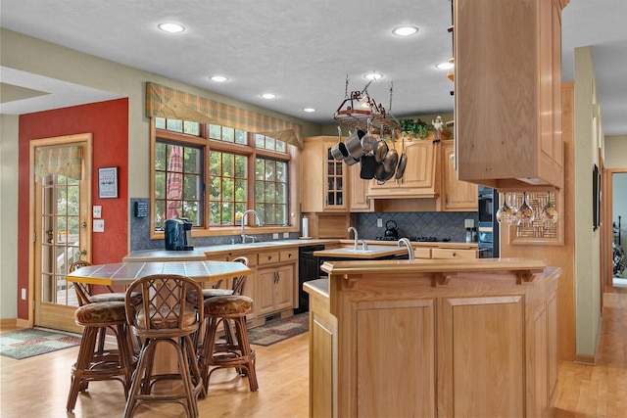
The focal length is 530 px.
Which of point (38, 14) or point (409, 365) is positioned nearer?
point (409, 365)

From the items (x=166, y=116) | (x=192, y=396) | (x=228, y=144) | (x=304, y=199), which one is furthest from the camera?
(x=304, y=199)

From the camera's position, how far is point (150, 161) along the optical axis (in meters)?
5.01

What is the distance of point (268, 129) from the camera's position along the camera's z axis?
657 cm

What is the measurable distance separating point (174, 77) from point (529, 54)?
384 cm

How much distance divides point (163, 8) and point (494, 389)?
9.88ft

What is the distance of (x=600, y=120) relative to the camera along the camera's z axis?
6.47 m

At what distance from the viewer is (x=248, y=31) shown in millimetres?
3906

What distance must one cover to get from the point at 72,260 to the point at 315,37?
326 centimetres

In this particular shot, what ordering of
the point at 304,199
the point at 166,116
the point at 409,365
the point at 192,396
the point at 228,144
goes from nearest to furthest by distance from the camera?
the point at 409,365 < the point at 192,396 < the point at 166,116 < the point at 228,144 < the point at 304,199

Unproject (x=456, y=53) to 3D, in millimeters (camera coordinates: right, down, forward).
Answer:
(595, -650, 2209)

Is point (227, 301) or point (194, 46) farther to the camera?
point (194, 46)

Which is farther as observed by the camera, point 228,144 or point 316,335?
point 228,144

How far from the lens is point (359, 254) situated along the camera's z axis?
5395 millimetres

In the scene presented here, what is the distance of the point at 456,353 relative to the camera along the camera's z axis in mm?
2566

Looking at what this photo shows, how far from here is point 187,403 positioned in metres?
3.12

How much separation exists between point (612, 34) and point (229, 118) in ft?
12.2

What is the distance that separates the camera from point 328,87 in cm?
554

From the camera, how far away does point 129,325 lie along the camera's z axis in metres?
3.19

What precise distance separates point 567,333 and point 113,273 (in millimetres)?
3570

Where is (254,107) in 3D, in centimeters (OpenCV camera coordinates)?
(-71, -122, 636)

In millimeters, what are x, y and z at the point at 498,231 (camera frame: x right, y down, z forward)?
(1680, 205, 4816)

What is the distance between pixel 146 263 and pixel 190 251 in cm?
96
